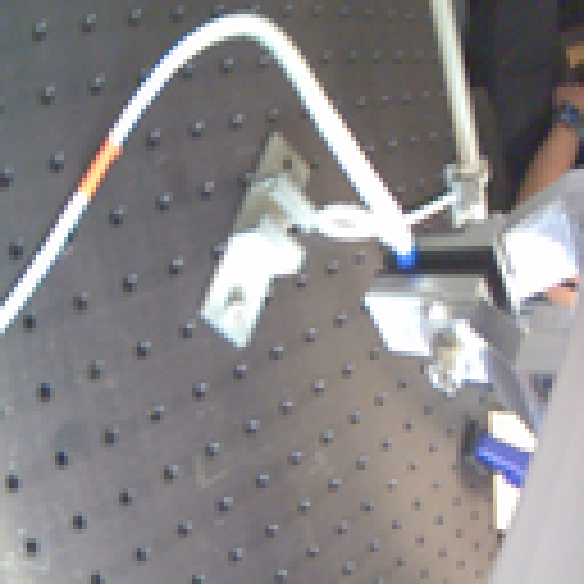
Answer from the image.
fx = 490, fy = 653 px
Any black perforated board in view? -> yes
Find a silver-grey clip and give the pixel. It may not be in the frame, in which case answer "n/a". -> 262,234
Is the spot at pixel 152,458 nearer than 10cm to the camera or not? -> no
